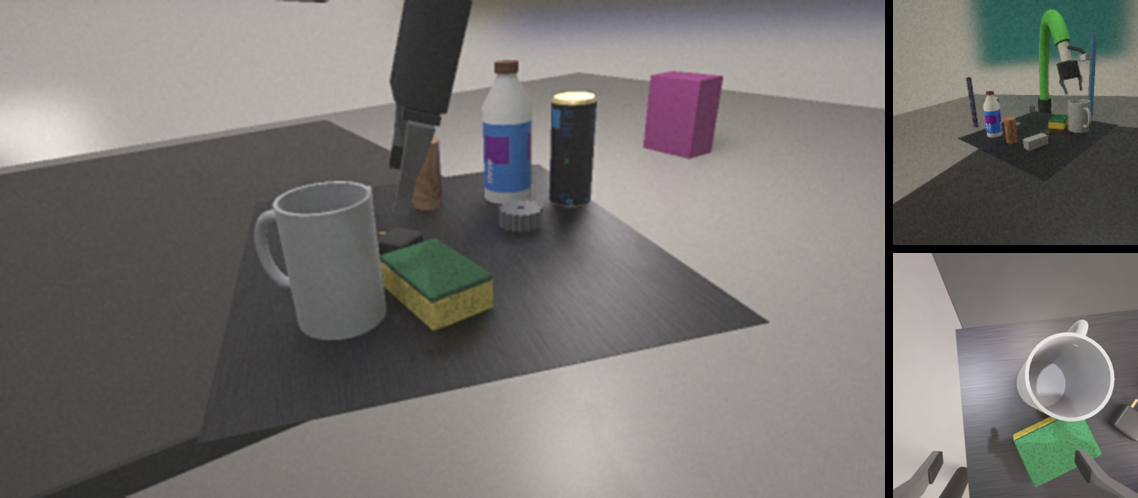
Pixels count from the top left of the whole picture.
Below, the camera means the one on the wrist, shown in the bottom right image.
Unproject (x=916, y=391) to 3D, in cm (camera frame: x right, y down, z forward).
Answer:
(-58.8, 9.2, 92.1)

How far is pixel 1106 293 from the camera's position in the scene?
278 mm

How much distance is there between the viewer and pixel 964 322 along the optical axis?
25.9 centimetres

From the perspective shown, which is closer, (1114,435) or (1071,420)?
(1071,420)

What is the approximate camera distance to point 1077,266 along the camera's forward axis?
0.281 meters

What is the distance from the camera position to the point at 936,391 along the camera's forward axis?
92.9cm

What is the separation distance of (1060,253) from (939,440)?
0.991 m

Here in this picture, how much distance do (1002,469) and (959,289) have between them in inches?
11.52

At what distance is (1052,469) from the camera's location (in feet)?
0.685

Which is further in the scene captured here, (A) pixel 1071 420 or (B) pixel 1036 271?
(B) pixel 1036 271

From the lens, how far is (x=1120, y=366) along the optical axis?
0.265 metres

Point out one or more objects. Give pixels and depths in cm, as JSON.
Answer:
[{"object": "charger", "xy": [1130, 421], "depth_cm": 24.1}, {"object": "mug", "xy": [1067, 375], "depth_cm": 24.1}, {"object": "sponge", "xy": [1053, 447], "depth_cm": 21.2}]

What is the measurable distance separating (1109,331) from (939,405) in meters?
0.917

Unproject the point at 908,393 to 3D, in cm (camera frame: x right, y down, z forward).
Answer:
(-63.5, 10.4, 91.7)

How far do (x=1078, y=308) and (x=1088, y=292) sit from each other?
0.033 metres

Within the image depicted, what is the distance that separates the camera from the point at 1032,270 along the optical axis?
0.276 m

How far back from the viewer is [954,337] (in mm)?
969
